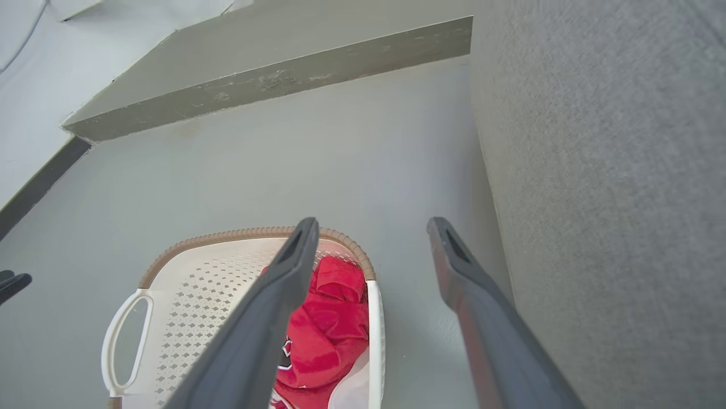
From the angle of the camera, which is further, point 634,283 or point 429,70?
point 429,70

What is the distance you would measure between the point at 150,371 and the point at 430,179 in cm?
43.2

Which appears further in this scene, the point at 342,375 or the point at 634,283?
the point at 342,375

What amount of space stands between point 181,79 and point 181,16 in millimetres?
242

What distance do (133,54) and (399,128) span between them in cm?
71.2

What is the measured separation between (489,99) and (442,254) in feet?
0.726

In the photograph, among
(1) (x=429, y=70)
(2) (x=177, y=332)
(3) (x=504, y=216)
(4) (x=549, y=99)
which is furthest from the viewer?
(1) (x=429, y=70)

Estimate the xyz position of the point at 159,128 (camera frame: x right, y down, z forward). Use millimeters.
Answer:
(-497, -180, 660)

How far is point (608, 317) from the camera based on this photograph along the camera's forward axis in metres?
0.118

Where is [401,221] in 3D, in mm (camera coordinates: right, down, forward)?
(56, 28, 413)

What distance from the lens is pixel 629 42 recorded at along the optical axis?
0.110 metres

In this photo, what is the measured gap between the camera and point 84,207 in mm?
617

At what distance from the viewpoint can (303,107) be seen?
562mm

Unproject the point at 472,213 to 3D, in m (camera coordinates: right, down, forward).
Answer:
(0.153, 0.015, 0.390)

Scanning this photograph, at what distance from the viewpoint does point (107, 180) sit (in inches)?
24.93

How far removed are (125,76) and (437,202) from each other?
0.813 metres

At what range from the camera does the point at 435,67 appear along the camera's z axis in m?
0.517

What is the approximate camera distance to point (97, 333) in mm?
474

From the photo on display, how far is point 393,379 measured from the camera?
332 mm

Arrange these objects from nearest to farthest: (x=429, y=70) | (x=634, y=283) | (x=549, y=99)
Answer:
(x=634, y=283)
(x=549, y=99)
(x=429, y=70)

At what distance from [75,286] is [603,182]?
0.821 metres

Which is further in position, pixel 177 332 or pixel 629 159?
pixel 177 332

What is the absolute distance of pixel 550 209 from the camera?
160mm
